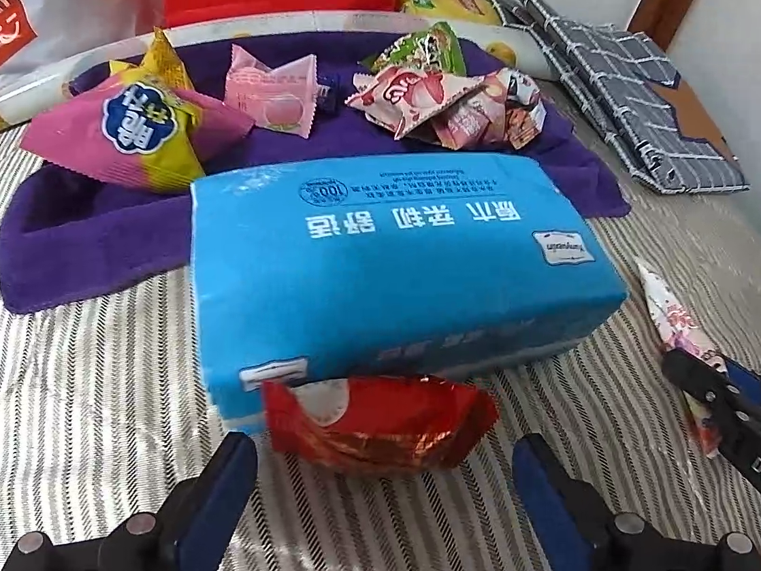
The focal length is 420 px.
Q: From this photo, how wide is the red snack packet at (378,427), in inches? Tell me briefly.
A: Approximately 1.2 inches.
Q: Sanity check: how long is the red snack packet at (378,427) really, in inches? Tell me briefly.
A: About 2.6 inches, I think.
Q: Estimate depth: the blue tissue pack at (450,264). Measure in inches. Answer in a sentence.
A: It's 5.1 inches away.
